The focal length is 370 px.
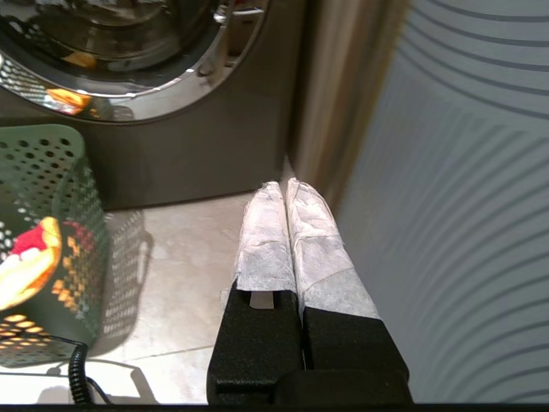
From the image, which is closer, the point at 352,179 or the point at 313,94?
the point at 352,179

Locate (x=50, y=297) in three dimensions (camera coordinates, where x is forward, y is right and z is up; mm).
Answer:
(540, -342, -139)

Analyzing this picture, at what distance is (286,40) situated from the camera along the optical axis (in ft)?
2.295

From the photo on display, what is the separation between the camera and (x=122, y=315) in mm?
788

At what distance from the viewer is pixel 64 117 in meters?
0.689

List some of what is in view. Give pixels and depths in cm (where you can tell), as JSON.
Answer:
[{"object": "coiled cable", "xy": [78, 367]}, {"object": "basket", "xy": [1, 189], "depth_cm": 76.4}]

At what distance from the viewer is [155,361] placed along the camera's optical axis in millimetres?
734

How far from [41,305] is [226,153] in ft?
1.642

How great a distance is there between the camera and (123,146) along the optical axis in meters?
0.785

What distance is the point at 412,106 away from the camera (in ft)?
1.094

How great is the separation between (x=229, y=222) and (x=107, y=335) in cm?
38.9

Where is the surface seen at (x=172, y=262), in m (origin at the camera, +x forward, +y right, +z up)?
(0.881, -0.247, -0.136)

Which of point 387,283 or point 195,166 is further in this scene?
point 195,166

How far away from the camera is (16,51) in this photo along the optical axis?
1.915 feet

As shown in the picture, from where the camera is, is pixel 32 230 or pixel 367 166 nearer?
pixel 367 166

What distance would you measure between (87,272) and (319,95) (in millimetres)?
593

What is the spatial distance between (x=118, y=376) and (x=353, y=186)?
0.594 metres

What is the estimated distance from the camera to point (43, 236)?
73.8 cm
